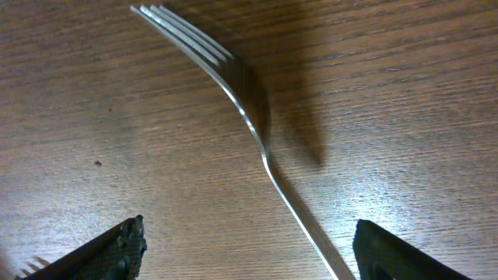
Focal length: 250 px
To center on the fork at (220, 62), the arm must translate left.
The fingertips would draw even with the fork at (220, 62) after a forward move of 3 cm.
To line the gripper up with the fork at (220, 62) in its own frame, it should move 1 cm to the left and 6 cm up.
